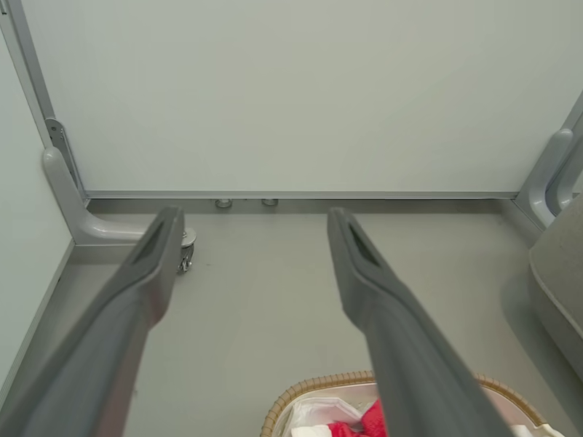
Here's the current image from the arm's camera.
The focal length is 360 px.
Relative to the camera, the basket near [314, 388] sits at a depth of 39 cm.
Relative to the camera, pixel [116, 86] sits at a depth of 54 cm.
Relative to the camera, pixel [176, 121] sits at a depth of 60 cm.
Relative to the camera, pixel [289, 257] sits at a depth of 72 cm.
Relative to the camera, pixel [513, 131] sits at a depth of 73 cm.
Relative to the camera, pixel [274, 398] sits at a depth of 52 cm.
